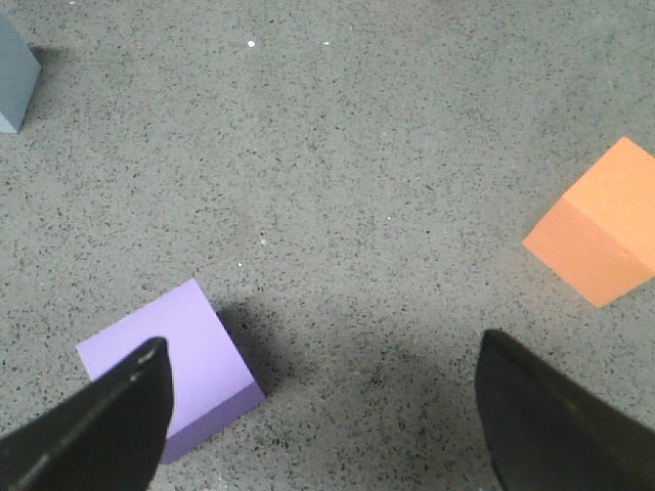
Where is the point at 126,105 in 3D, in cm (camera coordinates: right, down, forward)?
(-14.2, -9.2, 36.5)

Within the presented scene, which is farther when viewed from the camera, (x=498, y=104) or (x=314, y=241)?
(x=498, y=104)

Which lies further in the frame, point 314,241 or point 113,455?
point 314,241

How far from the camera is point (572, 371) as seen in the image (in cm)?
29.4

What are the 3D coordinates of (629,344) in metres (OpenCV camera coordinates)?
(0.181, 0.066, 0.302)

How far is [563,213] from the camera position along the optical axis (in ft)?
0.920

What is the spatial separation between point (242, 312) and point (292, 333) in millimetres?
33

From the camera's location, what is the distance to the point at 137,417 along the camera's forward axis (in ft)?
0.290

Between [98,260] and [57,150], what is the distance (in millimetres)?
91

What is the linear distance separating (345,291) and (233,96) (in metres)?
0.169

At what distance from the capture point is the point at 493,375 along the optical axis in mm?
99

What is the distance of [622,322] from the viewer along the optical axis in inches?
12.08

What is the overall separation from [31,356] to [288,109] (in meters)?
0.227

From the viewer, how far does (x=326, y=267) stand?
317 mm

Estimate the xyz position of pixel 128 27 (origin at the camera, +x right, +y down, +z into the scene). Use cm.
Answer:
(-15.3, -16.1, 39.7)

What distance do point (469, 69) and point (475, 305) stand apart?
188 mm

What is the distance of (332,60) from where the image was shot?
388 millimetres

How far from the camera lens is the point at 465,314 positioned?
1.005 feet

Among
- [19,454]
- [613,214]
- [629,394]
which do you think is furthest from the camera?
[629,394]

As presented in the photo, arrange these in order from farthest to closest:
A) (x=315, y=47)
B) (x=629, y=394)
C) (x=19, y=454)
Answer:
(x=315, y=47) > (x=629, y=394) > (x=19, y=454)

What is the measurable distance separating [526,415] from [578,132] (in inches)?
13.07

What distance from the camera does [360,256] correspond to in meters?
0.320

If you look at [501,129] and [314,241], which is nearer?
[314,241]
